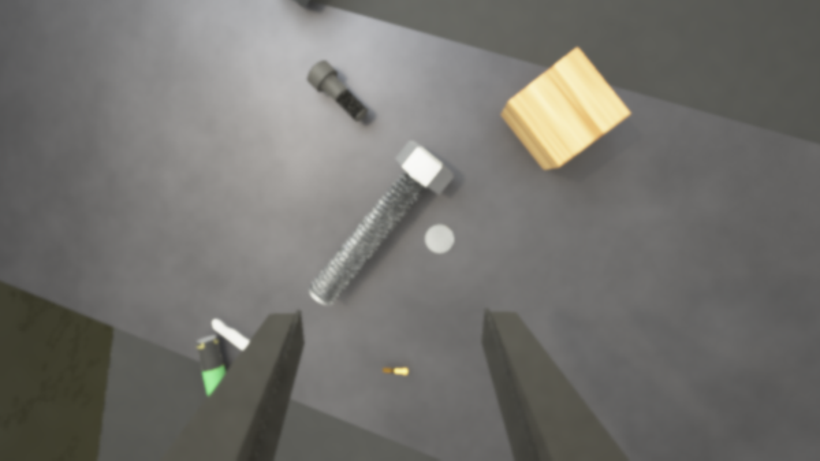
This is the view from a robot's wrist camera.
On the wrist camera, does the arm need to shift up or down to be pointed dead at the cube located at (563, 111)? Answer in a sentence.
That's a move up.
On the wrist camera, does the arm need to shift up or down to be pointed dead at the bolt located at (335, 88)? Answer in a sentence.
That's a move up.
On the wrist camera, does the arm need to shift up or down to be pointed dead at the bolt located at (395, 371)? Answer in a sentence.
That's a move down.
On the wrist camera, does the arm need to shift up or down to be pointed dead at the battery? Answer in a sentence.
That's a move down.
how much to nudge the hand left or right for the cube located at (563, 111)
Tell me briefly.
0.091 meters to the right or so.
